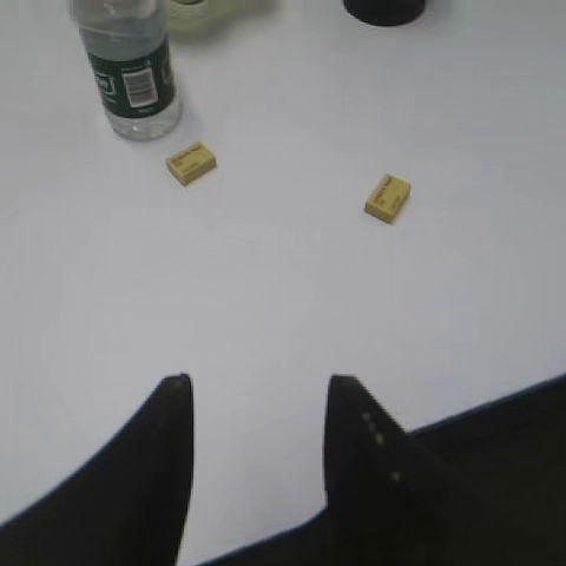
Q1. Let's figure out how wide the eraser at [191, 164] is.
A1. I'd put it at 2.2 centimetres.

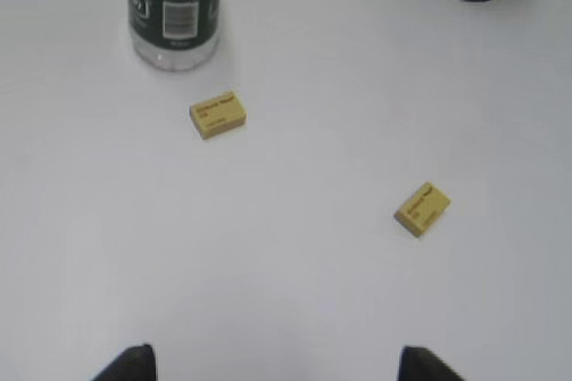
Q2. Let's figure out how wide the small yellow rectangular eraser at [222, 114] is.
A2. I'd put it at 2.2 centimetres.

